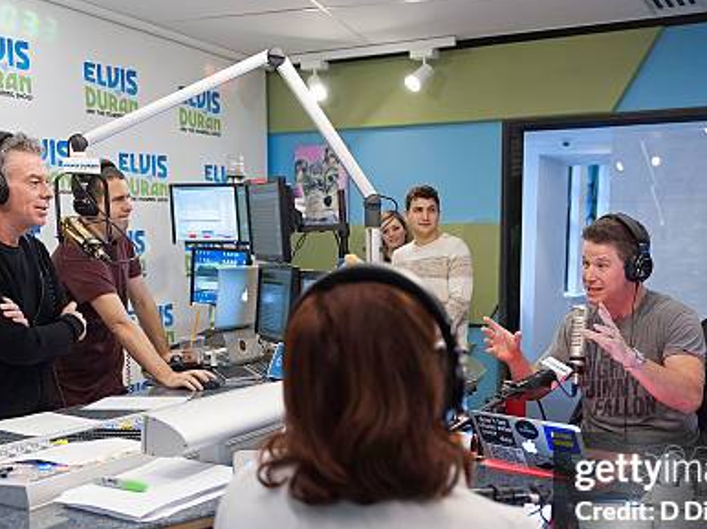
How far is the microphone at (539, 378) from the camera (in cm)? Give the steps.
Opposite edges: (510, 397), (566, 362)
True size across the line of sight ≈ 16.1 cm
Apparent size = √((566 − 510)² + (397 − 362)²) = 66 px
Focal length ≈ 750 px
Depth = focal length × true size ÷ apparent size = 750 × 16.1 ÷ 66 = 183.0 cm
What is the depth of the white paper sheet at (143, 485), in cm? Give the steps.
Opposite edges: (56, 501), (231, 468)
True size across the line of sight ≈ 39.3 cm
Apparent size = √((231 − 56)² + (501 − 468)²) = 178 px
Depth = focal length × true size ÷ apparent size = 750 × 39.3 ÷ 178 = 165.6 cm
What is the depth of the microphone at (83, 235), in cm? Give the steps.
Opposite edges: (60, 229), (113, 260)
True size across the line of sight ≈ 21.9 cm
Apparent size = √((113 − 60)² + (260 − 229)²) = 61 px
Depth = focal length × true size ÷ apparent size = 750 × 21.9 ÷ 61 = 269.3 cm
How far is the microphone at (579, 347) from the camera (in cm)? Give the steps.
Opposite edges: (579, 304), (576, 380)
True size across the line of sight ≈ 19.3 cm
Apparent size = √((579 − 576)² + (380 − 304)²) = 76 px
Depth = focal length × true size ÷ apparent size = 750 × 19.3 ÷ 76 = 190.5 cm
